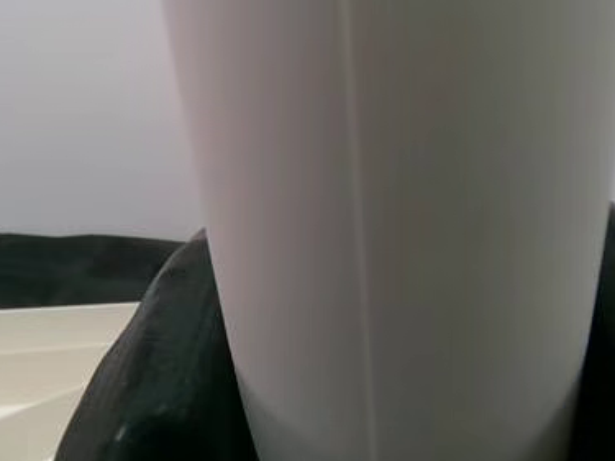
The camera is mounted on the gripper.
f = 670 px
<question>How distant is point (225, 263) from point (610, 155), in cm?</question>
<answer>Approx. 3.6 cm</answer>
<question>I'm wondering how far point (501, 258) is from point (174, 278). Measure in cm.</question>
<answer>Approx. 3.4 cm</answer>
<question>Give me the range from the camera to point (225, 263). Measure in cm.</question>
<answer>Approx. 6.0 cm</answer>
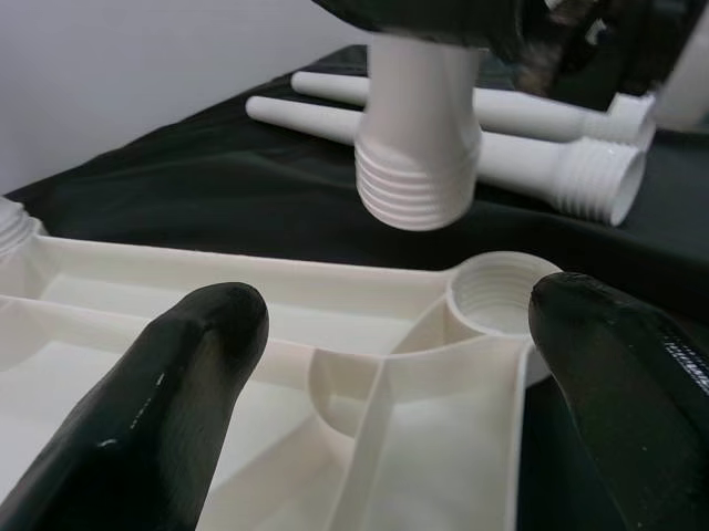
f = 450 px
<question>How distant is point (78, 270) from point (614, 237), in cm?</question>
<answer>Approx. 32.5 cm</answer>
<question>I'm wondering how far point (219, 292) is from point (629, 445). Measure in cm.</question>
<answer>Approx. 7.5 cm</answer>
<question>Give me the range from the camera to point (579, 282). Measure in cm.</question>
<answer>Approx. 8.9 cm</answer>
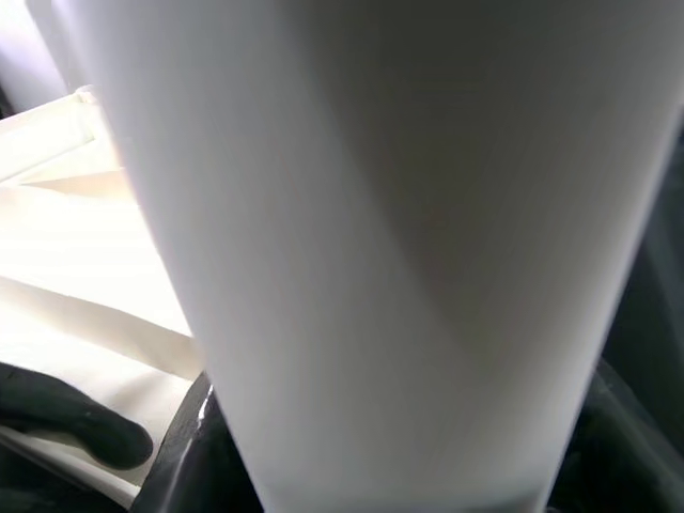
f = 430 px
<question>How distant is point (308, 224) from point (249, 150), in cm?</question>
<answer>Approx. 0.9 cm</answer>
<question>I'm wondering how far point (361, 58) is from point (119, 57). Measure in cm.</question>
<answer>Approx. 2.4 cm</answer>
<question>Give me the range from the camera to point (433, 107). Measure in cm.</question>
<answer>Approx. 3.7 cm</answer>
